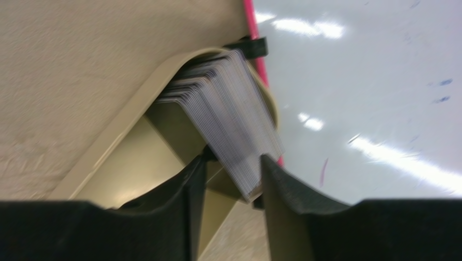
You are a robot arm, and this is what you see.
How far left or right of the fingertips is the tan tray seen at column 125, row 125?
58 mm to the left

